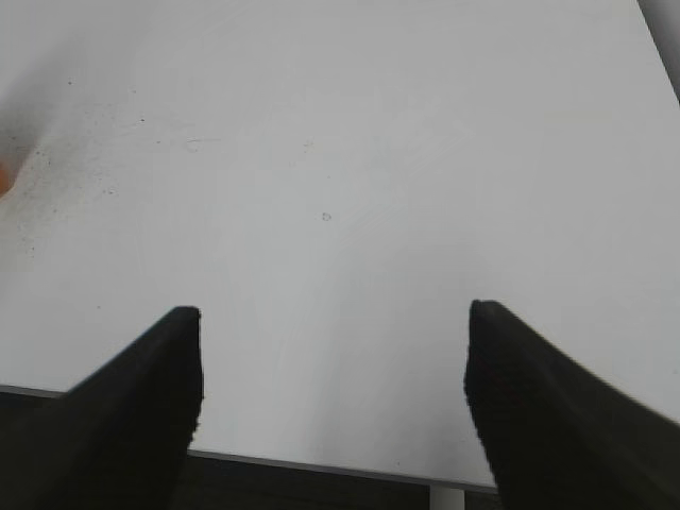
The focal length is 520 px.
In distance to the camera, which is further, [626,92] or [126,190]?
[626,92]

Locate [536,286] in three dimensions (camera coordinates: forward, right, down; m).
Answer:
(0.388, 0.143, 0.038)

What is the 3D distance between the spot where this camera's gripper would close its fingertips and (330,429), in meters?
0.23

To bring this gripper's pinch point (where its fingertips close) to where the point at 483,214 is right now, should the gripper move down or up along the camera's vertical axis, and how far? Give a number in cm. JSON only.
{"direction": "up", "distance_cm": 4.3}

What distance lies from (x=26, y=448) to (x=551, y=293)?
372 mm

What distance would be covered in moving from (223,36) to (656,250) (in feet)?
1.54

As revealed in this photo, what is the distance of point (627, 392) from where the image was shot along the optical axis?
34.2cm

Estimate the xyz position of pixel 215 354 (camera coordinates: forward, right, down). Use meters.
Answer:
(0.354, -0.086, 0.081)

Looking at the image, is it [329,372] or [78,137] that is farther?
[78,137]

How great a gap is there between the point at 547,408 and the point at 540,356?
13mm

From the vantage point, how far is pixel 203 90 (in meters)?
0.52

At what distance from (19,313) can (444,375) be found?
0.30 meters

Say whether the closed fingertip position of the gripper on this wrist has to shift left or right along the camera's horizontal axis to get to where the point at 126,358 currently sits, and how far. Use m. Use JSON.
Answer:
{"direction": "left", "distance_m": 0.037}

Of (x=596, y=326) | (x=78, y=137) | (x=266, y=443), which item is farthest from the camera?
(x=78, y=137)

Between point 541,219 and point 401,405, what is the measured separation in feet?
0.64

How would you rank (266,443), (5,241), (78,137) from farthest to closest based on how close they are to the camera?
(78,137), (5,241), (266,443)

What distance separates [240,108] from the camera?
0.51 meters

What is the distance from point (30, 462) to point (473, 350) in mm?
84

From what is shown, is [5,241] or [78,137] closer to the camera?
[5,241]

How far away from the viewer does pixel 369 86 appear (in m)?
0.53

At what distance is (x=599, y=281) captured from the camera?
0.39 metres

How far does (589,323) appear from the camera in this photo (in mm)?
370

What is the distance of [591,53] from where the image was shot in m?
0.56

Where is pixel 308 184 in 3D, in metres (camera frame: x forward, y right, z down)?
(0.447, -0.029, -0.044)

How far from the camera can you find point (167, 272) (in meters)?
0.39

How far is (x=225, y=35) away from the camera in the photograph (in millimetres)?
578

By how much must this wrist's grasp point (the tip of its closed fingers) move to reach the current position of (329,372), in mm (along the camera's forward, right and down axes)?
(226, -7, 66)
